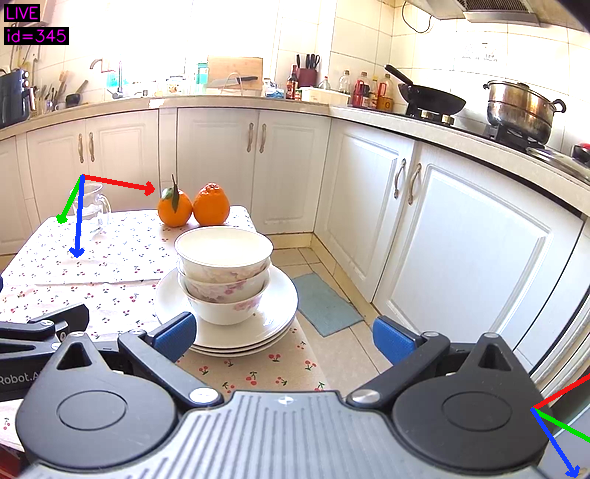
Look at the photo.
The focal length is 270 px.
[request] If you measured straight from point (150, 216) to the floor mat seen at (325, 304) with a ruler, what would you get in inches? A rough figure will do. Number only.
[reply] 34
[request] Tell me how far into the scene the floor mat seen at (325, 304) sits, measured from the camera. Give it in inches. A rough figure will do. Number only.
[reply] 48
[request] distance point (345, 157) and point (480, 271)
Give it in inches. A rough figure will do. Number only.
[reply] 32
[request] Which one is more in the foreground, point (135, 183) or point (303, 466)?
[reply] point (303, 466)
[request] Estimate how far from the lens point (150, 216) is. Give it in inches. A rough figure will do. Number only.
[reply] 23
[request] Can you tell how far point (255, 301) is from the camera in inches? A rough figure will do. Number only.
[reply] 12
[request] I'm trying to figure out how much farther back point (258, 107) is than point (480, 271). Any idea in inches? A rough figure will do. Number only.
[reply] 21
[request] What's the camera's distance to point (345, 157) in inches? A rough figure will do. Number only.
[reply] 47
